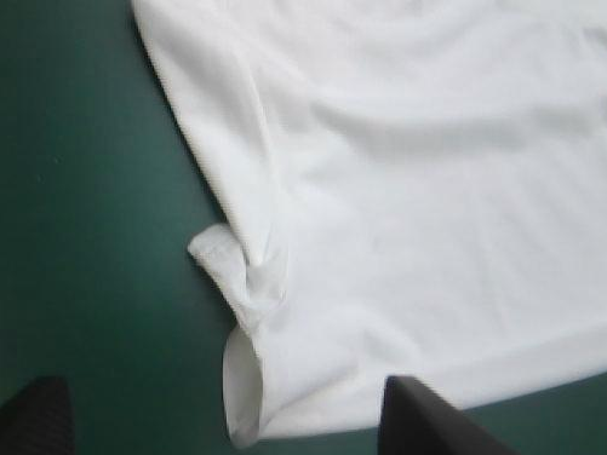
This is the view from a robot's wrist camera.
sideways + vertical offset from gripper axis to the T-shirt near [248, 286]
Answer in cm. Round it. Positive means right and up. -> 1, -5
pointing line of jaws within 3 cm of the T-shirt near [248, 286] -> No
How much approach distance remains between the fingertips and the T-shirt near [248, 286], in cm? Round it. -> 17
